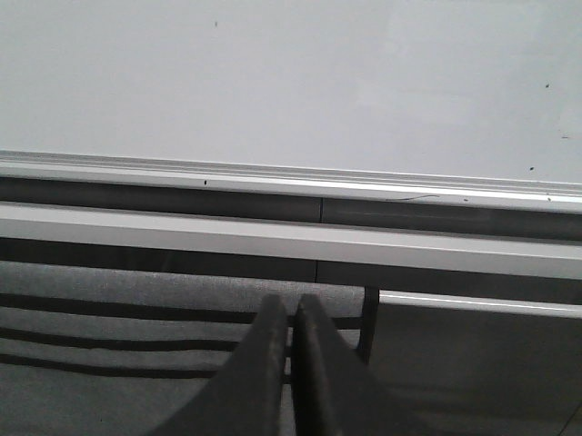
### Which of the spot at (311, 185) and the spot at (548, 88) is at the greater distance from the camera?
The spot at (311, 185).

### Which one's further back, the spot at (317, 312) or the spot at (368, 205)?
The spot at (368, 205).

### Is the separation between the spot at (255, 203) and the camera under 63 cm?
Yep.

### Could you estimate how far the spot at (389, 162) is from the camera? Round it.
Roughly 28 cm.

